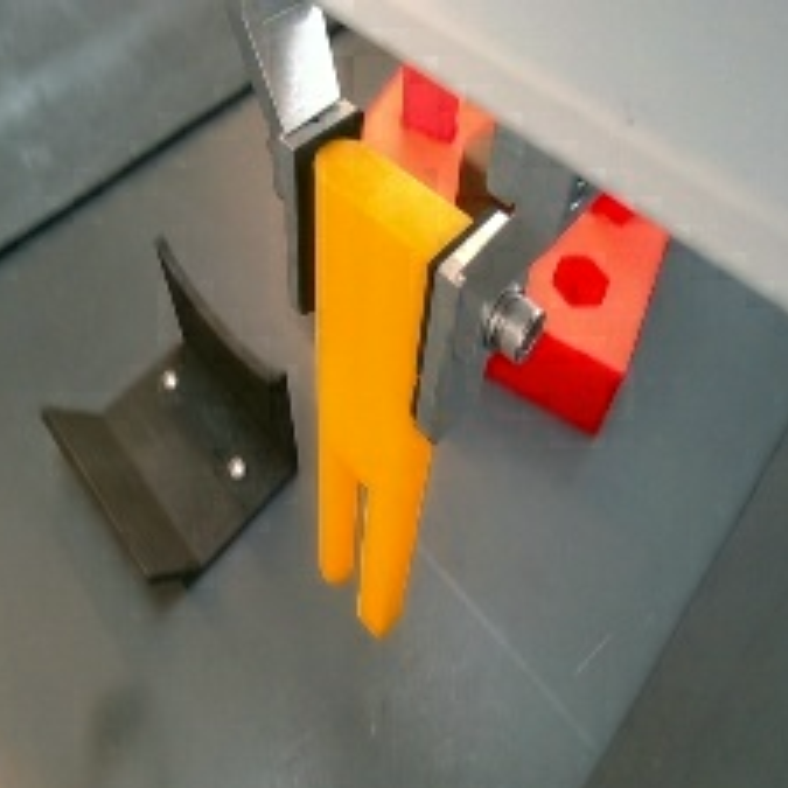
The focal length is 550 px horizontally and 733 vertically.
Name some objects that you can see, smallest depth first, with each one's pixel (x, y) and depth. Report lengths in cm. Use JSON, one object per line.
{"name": "black metal bracket", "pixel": [180, 464], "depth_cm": 35.2}
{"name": "red plastic block", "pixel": [597, 285], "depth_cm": 36.0}
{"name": "red plastic block", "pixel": [429, 110], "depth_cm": 40.6}

